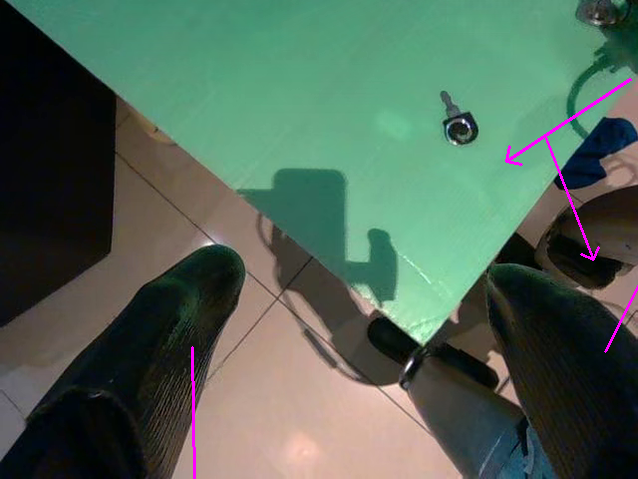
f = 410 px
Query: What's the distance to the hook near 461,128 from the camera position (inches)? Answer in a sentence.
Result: It's roughly 10.5in from the lens.
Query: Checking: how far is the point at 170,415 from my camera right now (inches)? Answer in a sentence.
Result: Its depth is about 2.7in.
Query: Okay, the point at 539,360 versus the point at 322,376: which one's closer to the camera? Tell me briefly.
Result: The point at 539,360, I think.
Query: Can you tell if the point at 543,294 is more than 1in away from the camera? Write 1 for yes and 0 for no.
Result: 1
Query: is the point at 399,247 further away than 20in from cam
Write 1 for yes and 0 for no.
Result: 0
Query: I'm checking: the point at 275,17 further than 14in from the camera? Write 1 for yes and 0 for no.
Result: 0
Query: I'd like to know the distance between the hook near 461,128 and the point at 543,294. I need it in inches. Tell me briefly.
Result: Roughly 8.3in.
